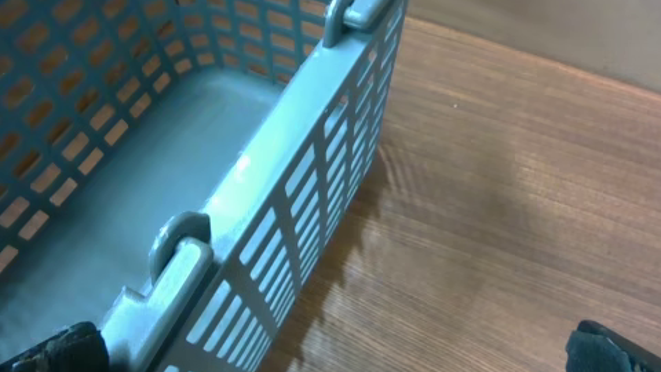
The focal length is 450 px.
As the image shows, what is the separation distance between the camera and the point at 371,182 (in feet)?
1.46

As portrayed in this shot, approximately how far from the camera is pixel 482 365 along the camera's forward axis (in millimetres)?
353

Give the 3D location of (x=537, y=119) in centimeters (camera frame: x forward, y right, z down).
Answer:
(46.6, 21.9, -7.0)

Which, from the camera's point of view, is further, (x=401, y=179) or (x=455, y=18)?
(x=455, y=18)

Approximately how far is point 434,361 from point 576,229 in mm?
181

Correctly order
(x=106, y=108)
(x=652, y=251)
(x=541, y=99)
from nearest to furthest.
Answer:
1. (x=652, y=251)
2. (x=106, y=108)
3. (x=541, y=99)

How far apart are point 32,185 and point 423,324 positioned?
1.148 feet

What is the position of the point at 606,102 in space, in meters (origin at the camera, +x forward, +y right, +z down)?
(0.470, 0.297, -0.089)

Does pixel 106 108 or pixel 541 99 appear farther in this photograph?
pixel 541 99

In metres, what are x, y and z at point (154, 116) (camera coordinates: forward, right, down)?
(0.471, -0.183, -0.072)

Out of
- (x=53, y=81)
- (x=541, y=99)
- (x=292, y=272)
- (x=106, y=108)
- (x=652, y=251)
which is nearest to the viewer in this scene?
(x=292, y=272)

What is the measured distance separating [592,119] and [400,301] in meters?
0.28

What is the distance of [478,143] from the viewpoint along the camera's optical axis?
0.46 metres

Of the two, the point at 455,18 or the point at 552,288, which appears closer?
the point at 552,288

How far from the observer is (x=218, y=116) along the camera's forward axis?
0.47 meters

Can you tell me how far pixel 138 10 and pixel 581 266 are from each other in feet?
1.50

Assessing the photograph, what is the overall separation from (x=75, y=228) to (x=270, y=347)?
21.2 centimetres

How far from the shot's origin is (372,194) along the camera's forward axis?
0.44 metres

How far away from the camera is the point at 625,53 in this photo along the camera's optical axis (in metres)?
0.46

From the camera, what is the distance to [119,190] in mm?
431

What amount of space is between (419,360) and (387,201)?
0.15 meters

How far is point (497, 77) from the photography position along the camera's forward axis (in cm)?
49.8

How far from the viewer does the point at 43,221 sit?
40.8 cm
